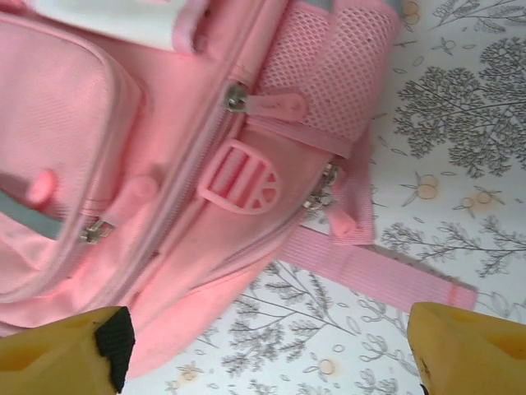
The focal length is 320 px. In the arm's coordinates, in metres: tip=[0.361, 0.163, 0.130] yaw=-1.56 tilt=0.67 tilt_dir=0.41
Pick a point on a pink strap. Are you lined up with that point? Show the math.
Pink strap: pixel (386, 272)
Where the gripper would land if lowered straight down: (322, 282)
Error right in the image ≈ 0.039 m
Error up in the image ≈ 0.007 m
Image right, in the arm's axes = (cos(yaw), sin(yaw)) = (cos(-1.56), sin(-1.56)) = (0.011, -1.000)
Image up, in the arm's axes = (-sin(yaw), cos(yaw)) = (1.000, 0.011)
Move = error right * image right + error up * image up = 0.039 * (0.011, -1.000) + 0.007 * (1.000, 0.011) = (0.007, -0.039) m
Target = tip + move = (0.361, 0.163) + (0.007, -0.039) = (0.368, 0.124) m
Distance to move = sqrt(0.007^2 + (-0.039)^2) = 0.040 m
Lined up (within 0.02 m)? 0.040 >= 0.02, so no
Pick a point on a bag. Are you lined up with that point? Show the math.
Bag: pixel (123, 164)
Where the gripper would land if lowered straight down: (322, 282)
Error right in the image ≈ -0.088 m
Error up in the image ≈ 0.066 m
Image right, in the arm's axes = (cos(yaw), sin(yaw)) = (cos(-1.56), sin(-1.56)) = (0.011, -1.000)
Image up, in the arm's axes = (-sin(yaw), cos(yaw)) = (1.000, 0.011)
Move = error right * image right + error up * image up = -0.088 * (0.011, -1.000) + 0.066 * (1.000, 0.011) = (0.065, 0.089) m
Target = tip + move = (0.361, 0.163) + (0.065, 0.089) = (0.426, 0.252) m
Distance to move = sqrt(0.065^2 + 0.089^2) = 0.110 m
Lined up (within 0.02 m)? 0.110 >= 0.02, so no
